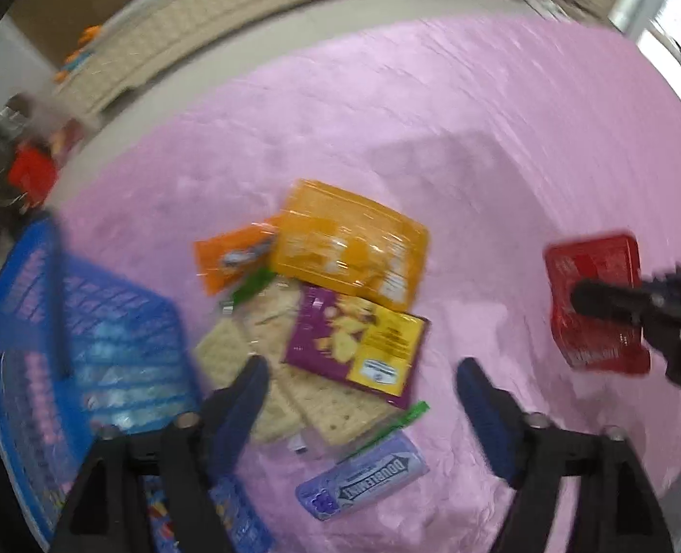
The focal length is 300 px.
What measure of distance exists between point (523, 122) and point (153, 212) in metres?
0.299

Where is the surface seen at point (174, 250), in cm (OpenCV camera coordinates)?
(-12.2, -2.0, 19.5)

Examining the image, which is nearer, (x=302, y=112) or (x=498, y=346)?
(x=498, y=346)

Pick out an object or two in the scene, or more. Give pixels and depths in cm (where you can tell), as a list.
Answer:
- blue basket (88,342)
- purple packet (356,342): 14.9 cm
- gum pack (362,481): 12.8 cm
- crackers (277,391): 15.2 cm

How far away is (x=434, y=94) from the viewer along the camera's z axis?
0.189 meters

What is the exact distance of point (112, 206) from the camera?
22.2 cm

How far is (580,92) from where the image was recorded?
0.558ft

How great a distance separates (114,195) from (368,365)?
282 millimetres

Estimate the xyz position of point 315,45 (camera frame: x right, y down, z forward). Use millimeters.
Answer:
(-28, -220, 222)

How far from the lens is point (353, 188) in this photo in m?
0.181

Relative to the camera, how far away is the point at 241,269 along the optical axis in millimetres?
164

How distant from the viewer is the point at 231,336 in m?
0.158

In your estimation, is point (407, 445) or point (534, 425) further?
point (407, 445)

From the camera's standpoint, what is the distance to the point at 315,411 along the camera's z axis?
14.5 cm

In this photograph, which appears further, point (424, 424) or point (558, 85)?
point (558, 85)

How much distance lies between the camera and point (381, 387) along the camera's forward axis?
0.144 m

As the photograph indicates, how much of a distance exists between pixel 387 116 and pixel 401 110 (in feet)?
0.038

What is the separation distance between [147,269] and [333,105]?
18.8 centimetres
